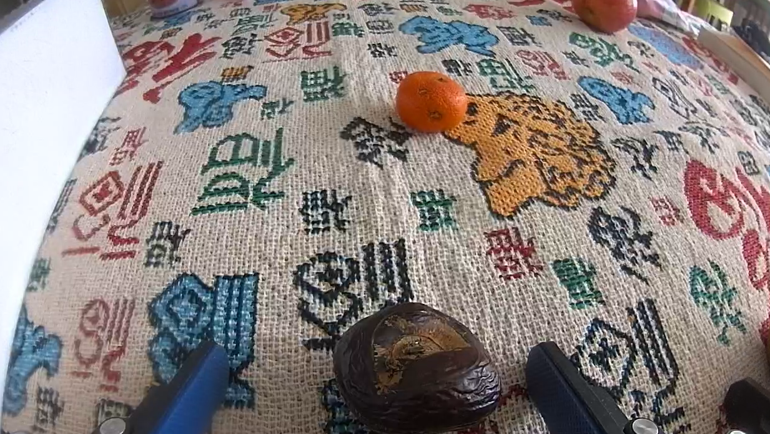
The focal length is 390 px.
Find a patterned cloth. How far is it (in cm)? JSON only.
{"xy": [615, 202], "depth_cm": 15.2}
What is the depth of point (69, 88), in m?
0.171
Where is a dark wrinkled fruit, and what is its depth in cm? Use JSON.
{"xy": [414, 372], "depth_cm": 8.5}
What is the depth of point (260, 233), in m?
0.145
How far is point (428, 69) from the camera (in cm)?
21.9
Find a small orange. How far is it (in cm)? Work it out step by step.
Location: (431, 104)
Opposite edges: (396, 97), (467, 106)
Apparent size = sqrt((467 - 396)^2 + (106 - 97)^2) = 72 px
Real size: about 3.3 cm
Depth = focal length * real size / apparent size = 390 * 3.3 / 72 = 17.9 cm
